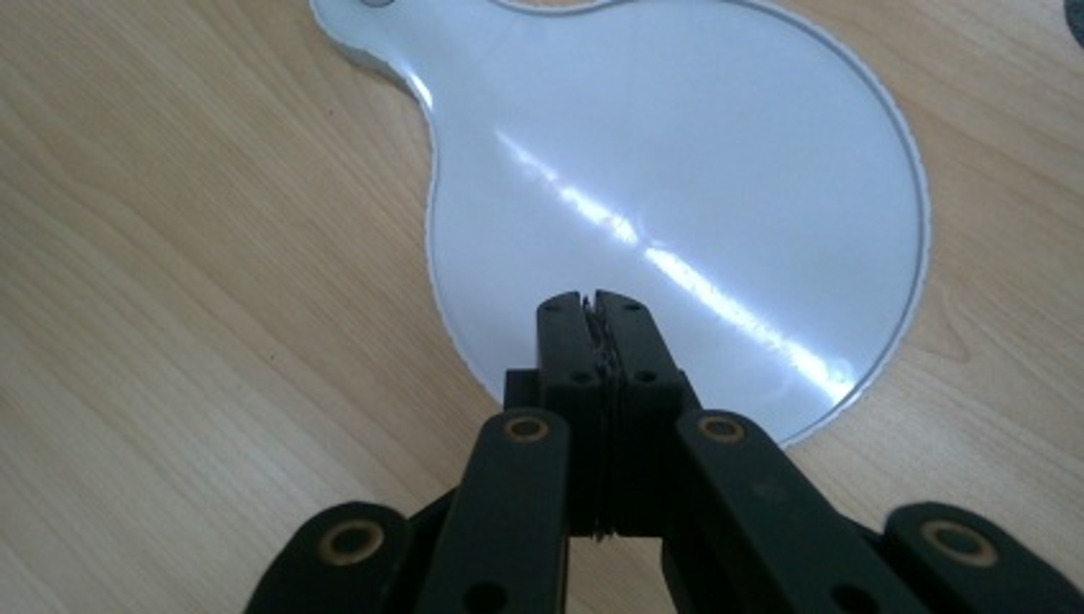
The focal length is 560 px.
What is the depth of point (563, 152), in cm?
19.9
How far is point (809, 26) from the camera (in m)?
0.189
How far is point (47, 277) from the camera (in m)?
0.238
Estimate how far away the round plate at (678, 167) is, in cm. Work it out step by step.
Actual size ≈ 16.8 cm
Opposite edges: (430, 221), (926, 221)
Apparent size = 926 - 430 = 496 px
Depth = focal length · actual size / apparent size = 560 · 16.8 / 496 = 19.0 cm
